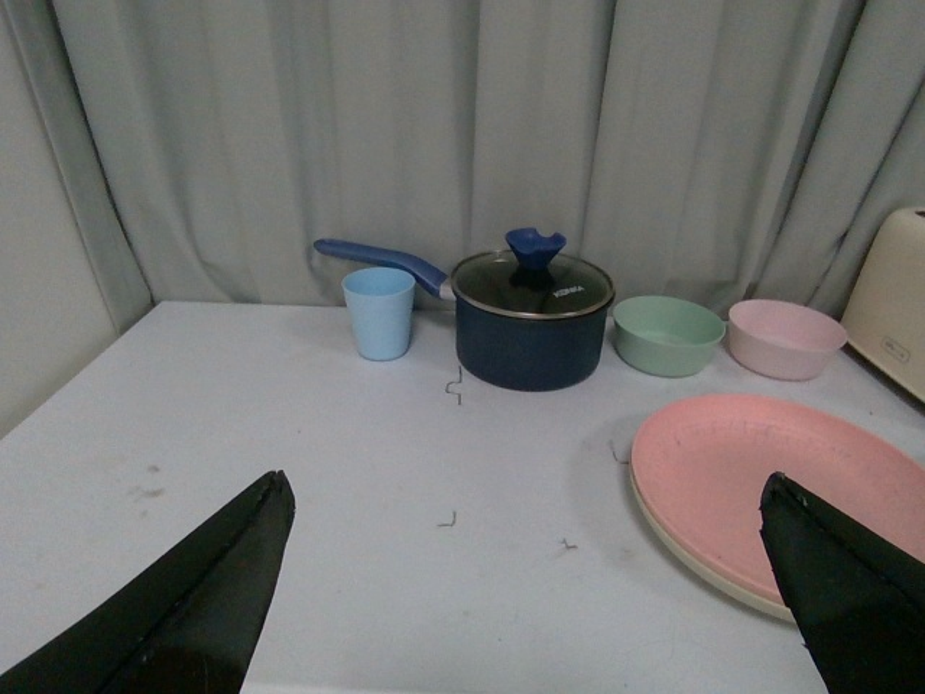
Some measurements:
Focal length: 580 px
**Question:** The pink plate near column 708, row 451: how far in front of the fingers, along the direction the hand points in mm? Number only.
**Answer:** 311

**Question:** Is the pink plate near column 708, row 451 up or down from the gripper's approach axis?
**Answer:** down

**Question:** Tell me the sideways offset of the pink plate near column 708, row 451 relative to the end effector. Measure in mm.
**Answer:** 205 to the right

